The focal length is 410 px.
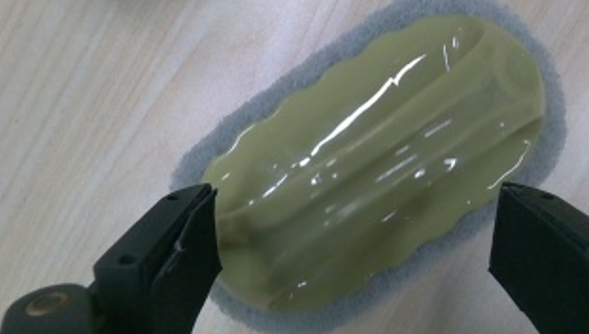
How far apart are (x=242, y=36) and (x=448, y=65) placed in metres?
0.081

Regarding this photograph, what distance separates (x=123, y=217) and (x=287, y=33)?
94mm

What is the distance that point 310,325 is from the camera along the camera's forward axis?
6.25 inches

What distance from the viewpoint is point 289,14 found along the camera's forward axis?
0.508 ft

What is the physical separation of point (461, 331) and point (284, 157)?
11.0 cm

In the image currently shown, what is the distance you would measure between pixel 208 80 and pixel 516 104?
105 millimetres

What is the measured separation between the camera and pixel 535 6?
0.153m

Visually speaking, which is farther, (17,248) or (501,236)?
(17,248)

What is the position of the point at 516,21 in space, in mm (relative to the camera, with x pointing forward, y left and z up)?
(153, -84, 55)

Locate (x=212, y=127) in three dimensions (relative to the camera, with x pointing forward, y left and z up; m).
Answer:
(0.157, 0.031, 0.015)

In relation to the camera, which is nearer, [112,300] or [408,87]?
[112,300]

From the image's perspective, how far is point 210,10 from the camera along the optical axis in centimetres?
15.6

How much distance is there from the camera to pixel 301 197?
0.104m

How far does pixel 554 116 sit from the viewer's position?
0.154 m

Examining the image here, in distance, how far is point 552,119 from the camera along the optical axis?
154 mm

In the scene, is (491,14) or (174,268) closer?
(174,268)

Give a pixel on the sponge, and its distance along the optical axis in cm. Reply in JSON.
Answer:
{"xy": [378, 159], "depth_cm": 10.3}

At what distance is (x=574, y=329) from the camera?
0.070m
